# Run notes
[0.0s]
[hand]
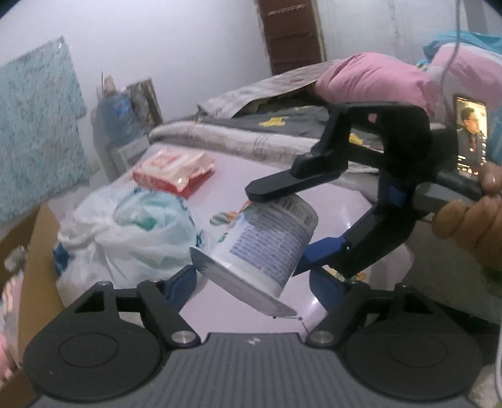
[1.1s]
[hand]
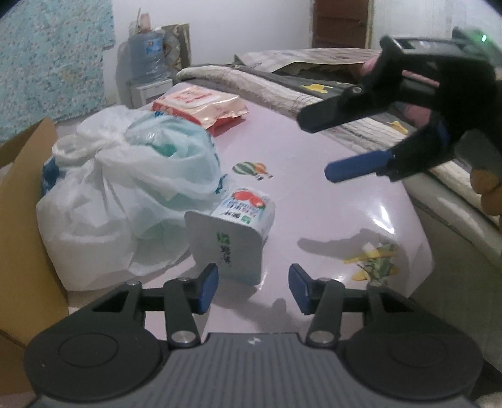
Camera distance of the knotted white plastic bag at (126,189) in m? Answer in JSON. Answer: {"answer_m": 0.171}
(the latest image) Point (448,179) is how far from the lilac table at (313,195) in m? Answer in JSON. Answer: {"answer_m": 0.207}
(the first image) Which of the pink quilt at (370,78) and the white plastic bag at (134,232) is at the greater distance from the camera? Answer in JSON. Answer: {"answer": "pink quilt"}
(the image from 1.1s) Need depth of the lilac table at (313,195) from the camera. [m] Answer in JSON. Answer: {"answer_m": 0.266}
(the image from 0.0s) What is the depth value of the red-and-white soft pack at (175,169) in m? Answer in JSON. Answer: {"answer_m": 0.436}
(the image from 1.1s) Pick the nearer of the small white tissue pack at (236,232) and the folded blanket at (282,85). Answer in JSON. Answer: {"answer": "small white tissue pack"}
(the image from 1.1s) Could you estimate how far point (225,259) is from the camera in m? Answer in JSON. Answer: {"answer_m": 0.177}
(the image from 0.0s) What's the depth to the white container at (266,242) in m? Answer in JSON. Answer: {"answer_m": 0.117}
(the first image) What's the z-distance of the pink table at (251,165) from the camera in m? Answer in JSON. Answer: {"answer_m": 0.456}
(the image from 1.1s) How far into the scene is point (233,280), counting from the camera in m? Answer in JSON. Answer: {"answer_m": 0.190}
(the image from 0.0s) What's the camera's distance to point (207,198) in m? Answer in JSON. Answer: {"answer_m": 0.409}
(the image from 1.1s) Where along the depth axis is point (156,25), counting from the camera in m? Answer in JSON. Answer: {"answer_m": 1.202}
